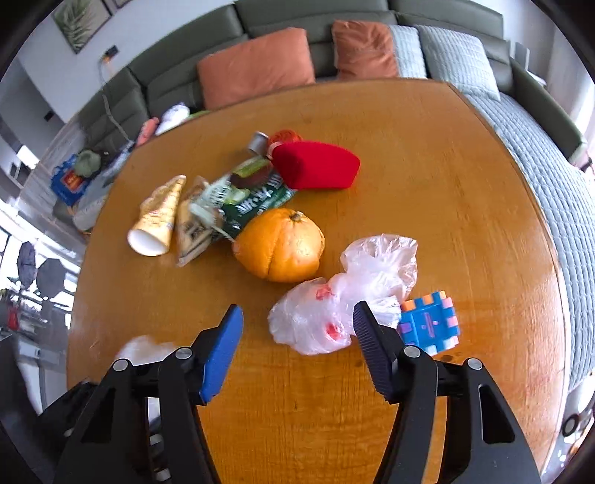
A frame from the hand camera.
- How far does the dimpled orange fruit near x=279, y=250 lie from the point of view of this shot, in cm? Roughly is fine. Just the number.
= 16
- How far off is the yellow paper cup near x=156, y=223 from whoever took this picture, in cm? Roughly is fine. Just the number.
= 22
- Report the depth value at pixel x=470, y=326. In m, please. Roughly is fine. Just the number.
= 0.14
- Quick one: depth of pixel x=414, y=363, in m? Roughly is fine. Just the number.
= 0.07
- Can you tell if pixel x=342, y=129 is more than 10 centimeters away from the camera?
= yep
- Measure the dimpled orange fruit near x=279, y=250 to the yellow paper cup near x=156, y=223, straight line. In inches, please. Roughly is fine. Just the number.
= 6
